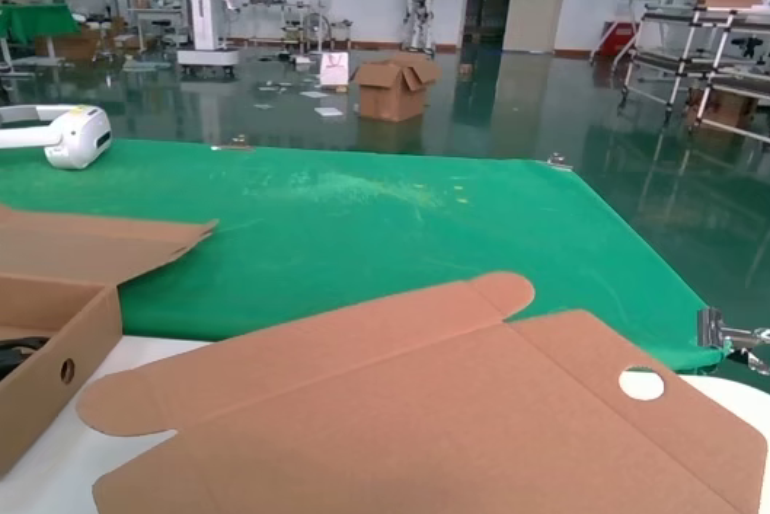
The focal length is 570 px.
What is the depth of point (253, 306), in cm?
51.7
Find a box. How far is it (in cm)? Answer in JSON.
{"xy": [393, 85], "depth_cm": 332.4}
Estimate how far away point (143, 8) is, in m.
5.443
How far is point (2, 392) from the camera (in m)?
0.340
